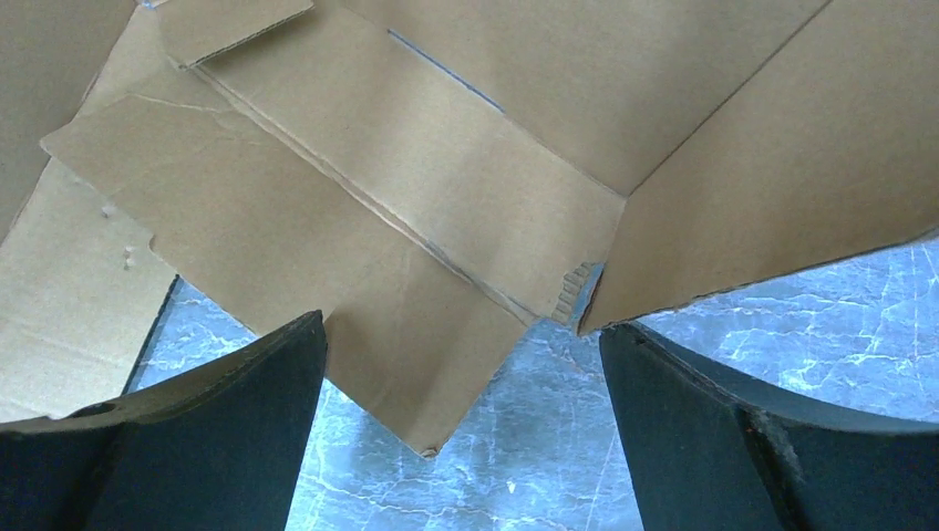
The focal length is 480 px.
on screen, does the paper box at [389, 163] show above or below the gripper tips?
Above.
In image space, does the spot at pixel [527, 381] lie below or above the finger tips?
Below.
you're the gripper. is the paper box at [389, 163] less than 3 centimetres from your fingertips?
No.
